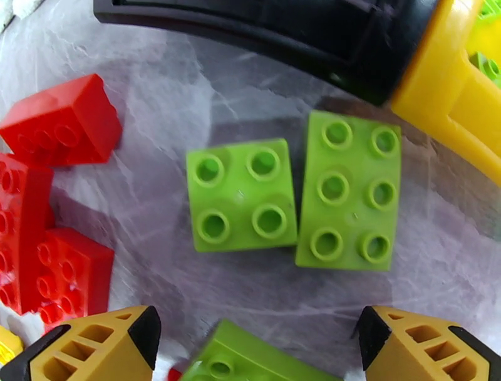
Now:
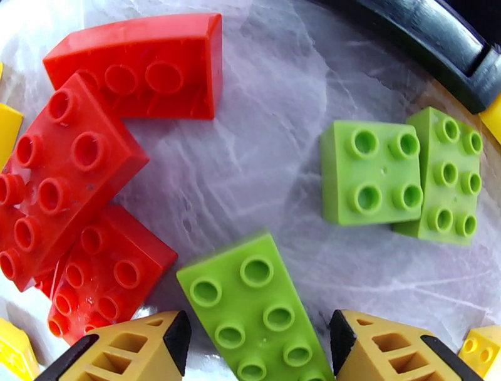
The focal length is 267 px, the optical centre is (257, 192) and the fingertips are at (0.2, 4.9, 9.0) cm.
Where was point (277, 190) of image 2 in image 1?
[167, 217]
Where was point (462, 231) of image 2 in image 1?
[364, 255]
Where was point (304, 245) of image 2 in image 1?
[196, 267]
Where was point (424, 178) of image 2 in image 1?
[301, 196]
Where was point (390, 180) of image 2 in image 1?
[245, 204]
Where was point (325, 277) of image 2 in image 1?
[221, 298]
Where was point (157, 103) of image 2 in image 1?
[73, 153]
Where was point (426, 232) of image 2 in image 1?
[308, 258]
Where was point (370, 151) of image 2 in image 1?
[216, 177]
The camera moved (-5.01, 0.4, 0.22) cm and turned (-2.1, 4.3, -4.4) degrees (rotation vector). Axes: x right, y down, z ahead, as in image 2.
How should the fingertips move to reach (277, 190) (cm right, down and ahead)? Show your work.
Same point in image 1: (167, 217)
Lens distortion: small
Corrected for the turn = (167, 217) rotated by (2.1, -4.3, 4.4) degrees = (143, 200)
Parallax in x = 143 - 277 = -134 px
Pixels from centre = 143 - 257 = -114 px
Depth = (focal length · move right - pixels from centre · move ahead) / parallax = (267 · (-5.01) - (-114) · 0.22) / (-134) = (-1337.67 - (-25.08)) / (-134) = -1312.59 / (-134) = 9.8 cm
Right of the camera = (x - centre x) · depth / focal length = (277 - 257) · 9.8 / 267 = 0.7 cm
Down from the camera = (y - centre y) · depth / focal length = (190 - 192) · 9.8 / 267 = -0.1 cm
From the fingertips = (right, down, depth) - fingertips = (0.7, -0.1, 9.8) - (0.2, 4.9, 9.0) = (0.5, -5.0, 0.8) cm
Between the fingers? no
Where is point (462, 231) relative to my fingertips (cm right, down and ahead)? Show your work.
Same point in image 1: (364, 255)
Lens distortion: too large to triangulate
Depth ≈ 7.2 cm
Right of the camera ≈ 7.5 cm
Down from the camera ≈ 1.4 cm
From the fingertips = (right, down, depth) - fingertips = (7.5, 1.4, 7.2) - (0.2, 4.9, 9.0) = (7.3, -3.5, -1.8) cm
Between the fingers? no
